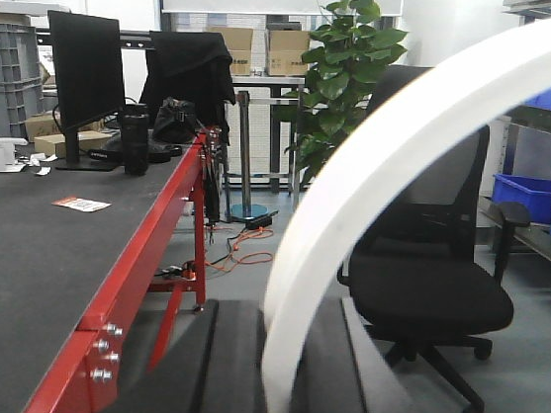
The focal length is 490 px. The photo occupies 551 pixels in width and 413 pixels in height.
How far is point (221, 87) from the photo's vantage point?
2.253 m

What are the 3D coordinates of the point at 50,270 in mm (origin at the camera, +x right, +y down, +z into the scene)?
(-395, 112, 864)

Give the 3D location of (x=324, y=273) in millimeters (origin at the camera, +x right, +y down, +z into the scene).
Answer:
(8, 11, 78)

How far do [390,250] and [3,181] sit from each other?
1333mm

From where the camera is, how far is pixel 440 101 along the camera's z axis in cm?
7.3

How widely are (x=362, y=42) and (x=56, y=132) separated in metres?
1.684

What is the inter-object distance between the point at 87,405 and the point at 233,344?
57.4 cm

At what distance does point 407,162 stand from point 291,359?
0.038m

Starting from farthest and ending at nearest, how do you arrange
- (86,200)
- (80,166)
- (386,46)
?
(386,46), (80,166), (86,200)

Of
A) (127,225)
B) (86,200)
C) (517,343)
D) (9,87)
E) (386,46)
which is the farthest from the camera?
(386,46)

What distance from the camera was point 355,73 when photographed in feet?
9.013

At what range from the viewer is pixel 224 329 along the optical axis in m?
0.095

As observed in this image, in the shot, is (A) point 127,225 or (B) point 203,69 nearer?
(A) point 127,225

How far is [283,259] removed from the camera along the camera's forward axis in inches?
3.50

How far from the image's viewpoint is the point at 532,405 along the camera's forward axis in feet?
5.468

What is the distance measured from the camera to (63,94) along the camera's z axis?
1283 mm

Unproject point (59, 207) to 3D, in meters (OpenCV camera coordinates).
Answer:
(-0.519, 0.003, 1.178)

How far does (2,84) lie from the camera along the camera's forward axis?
1739 mm

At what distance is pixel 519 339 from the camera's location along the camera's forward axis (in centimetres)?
201.2

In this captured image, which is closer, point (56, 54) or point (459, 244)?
point (56, 54)

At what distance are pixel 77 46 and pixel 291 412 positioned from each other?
1461 millimetres

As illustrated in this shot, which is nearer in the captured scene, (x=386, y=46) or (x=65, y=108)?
(x=65, y=108)

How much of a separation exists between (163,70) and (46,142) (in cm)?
69.3
